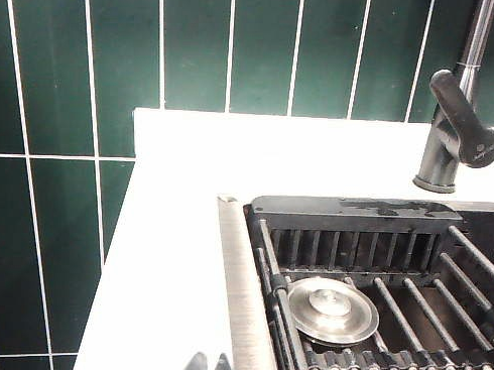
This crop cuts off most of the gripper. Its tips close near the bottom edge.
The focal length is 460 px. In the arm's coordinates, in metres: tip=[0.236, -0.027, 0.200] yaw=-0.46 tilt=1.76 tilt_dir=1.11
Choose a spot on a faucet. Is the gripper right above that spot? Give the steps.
Faucet: pixel (459, 124)
Spot straight below the gripper: below the image
Error right in the image ≈ 0.206 m
Error up in the image ≈ 0.362 m
Image right, in the arm's axes = (cos(yaw), sin(yaw)) = (cos(-0.46), sin(-0.46)) = (0.896, -0.444)
Image up, in the arm's axes = (-sin(yaw), cos(yaw)) = (0.444, 0.896)
Move = error right × image right + error up × image up = 0.206 × (0.896, -0.444) + 0.362 × (0.444, 0.896) = (0.345, 0.233) m
New position = tip + move = (0.236, -0.027) + (0.345, 0.233) = (0.581, 0.206) m
Distance to move = √(0.345² + 0.233²) = 0.416 m
Lined up (within 0.02 m)? 0.416 ≥ 0.02, so no
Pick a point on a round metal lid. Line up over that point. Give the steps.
Round metal lid: pixel (333, 311)
Spot straight below the gripper: below the image
Error right in the image ≈ 0.084 m
Error up in the image ≈ 0.263 m
Image right, in the arm's axes = (cos(yaw), sin(yaw)) = (cos(-0.46), sin(-0.46)) = (0.896, -0.444)
Image up, in the arm's axes = (-sin(yaw), cos(yaw)) = (0.444, 0.896)
Move = error right × image right + error up × image up = 0.084 × (0.896, -0.444) + 0.263 × (0.444, 0.896) = (0.192, 0.198) m
New position = tip + move = (0.236, -0.027) + (0.192, 0.198) = (0.428, 0.171) m
Distance to move = √(0.192² + 0.198²) = 0.276 m
Lined up before moving (within 0.02 m)? 0.276 ≥ 0.02, so no
